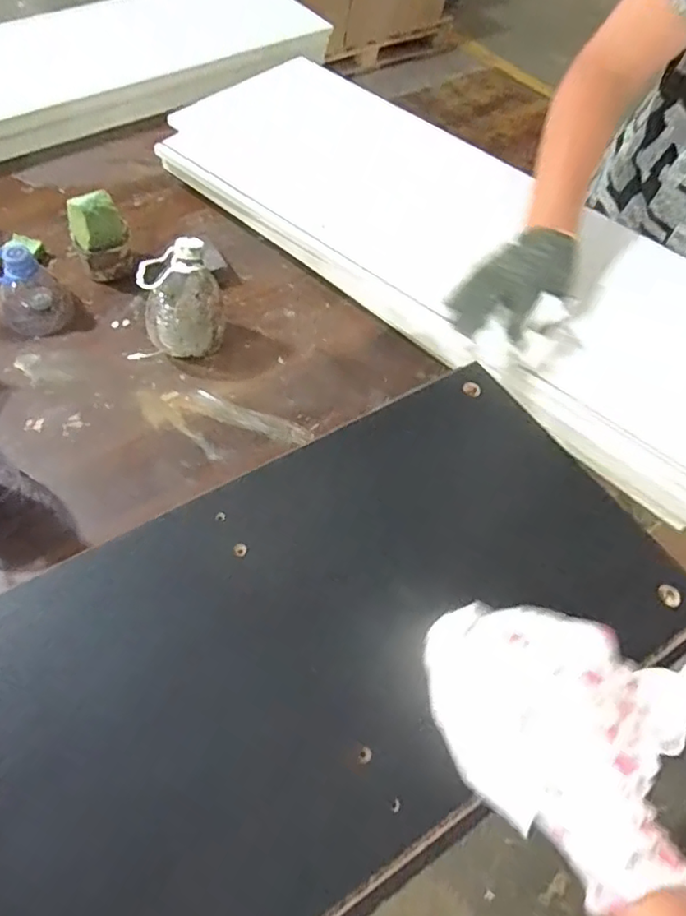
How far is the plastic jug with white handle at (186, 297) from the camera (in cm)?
68.0
